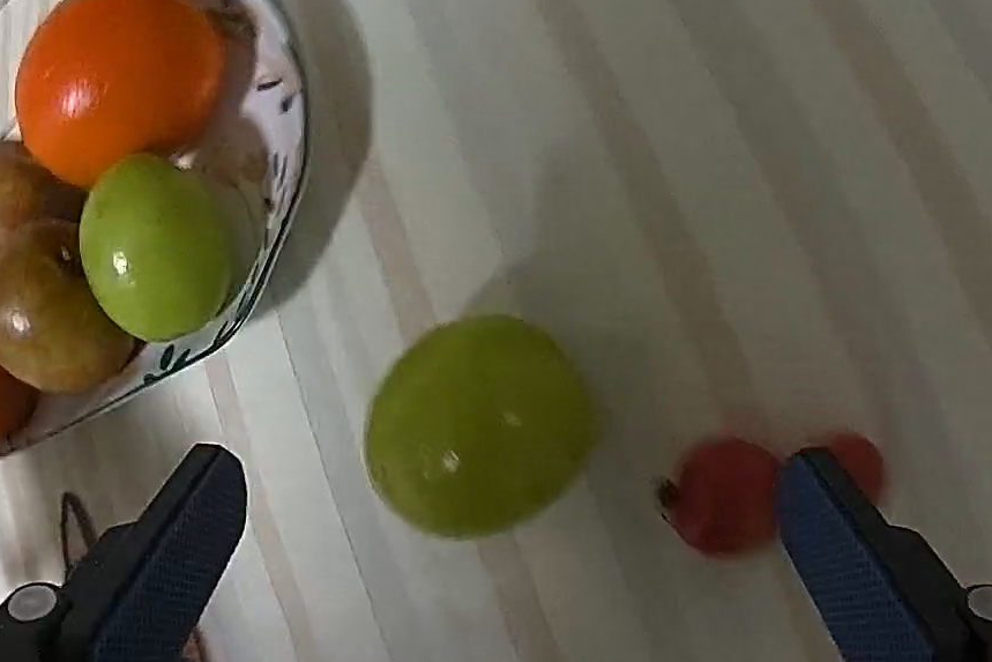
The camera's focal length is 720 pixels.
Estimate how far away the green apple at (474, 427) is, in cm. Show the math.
Physical size: about 5.1 cm
Opposite edges: (410, 348), (541, 508)
Size in pixels = sqrt((541 - 410)^2 + (508 - 348)^2) = 207 px
Depth = focal length * physical size / size in pixels = 720 * 5.1 / 207 = 17.7 cm
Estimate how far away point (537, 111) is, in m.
0.22
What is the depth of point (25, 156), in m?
0.24
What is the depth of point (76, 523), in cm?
26.8
